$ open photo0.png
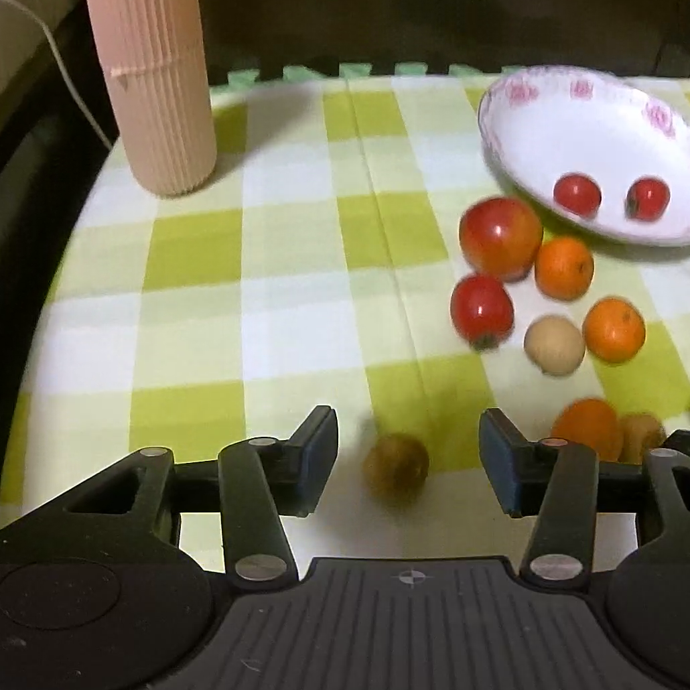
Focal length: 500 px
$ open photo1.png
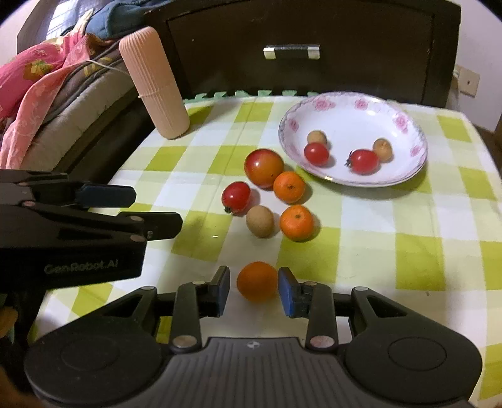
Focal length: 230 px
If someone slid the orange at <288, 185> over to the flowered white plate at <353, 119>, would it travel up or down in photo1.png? Up
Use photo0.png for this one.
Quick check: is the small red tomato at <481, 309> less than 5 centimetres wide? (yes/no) Yes
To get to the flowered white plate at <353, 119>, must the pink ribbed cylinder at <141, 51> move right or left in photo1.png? Right
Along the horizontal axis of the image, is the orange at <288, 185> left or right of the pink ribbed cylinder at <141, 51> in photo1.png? Right
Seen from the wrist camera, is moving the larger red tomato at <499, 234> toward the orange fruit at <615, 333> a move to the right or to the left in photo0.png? Right
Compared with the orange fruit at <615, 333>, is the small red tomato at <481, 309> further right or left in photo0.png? Left
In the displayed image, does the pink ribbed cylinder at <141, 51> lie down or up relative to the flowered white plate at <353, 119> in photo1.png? Up
